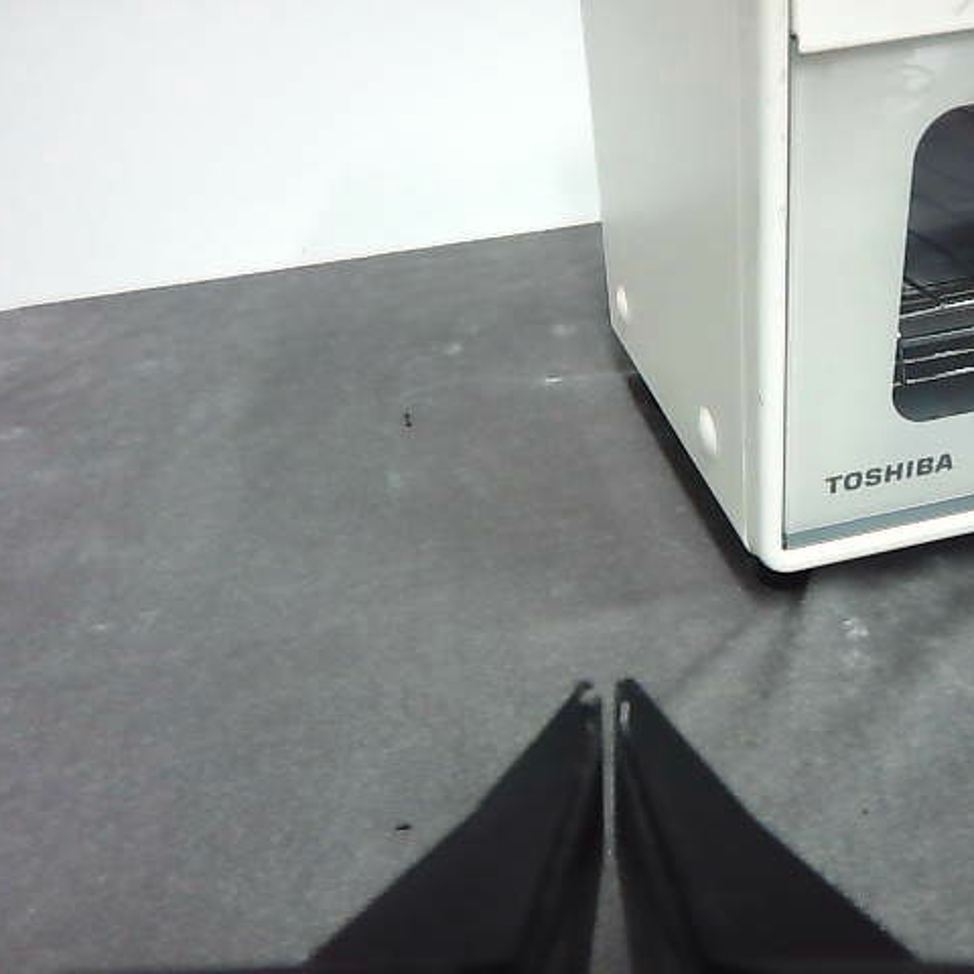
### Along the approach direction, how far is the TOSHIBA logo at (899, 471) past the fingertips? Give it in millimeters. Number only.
151

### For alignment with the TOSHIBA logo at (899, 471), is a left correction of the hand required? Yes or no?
No.

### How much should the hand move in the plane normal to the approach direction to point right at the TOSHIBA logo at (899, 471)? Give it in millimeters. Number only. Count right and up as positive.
89, -22

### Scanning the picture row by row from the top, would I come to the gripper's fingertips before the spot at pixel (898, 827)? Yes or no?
Yes.

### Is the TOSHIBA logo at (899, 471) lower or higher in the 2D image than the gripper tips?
Higher.

